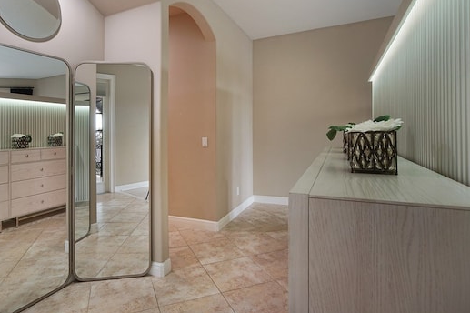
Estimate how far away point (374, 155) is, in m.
1.127
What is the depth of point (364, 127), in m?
1.154
